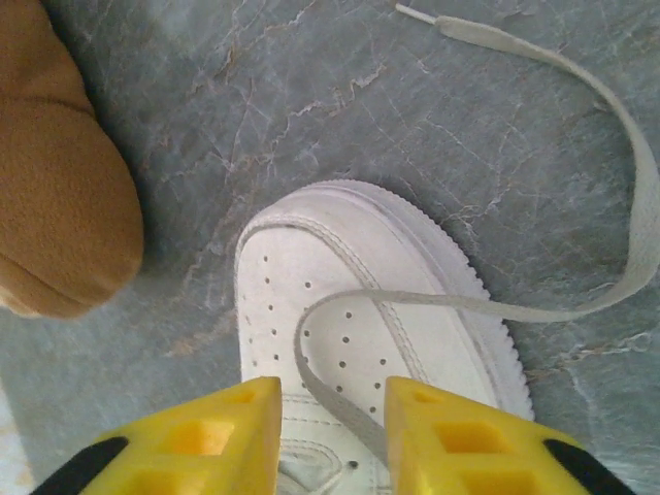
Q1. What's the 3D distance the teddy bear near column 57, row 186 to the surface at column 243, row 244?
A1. 119 mm

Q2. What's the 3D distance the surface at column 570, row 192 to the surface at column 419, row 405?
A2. 95 mm

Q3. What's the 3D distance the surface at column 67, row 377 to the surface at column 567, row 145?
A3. 436 mm

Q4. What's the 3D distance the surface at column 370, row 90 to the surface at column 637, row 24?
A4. 86 mm

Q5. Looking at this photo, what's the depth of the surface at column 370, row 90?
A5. 160 mm

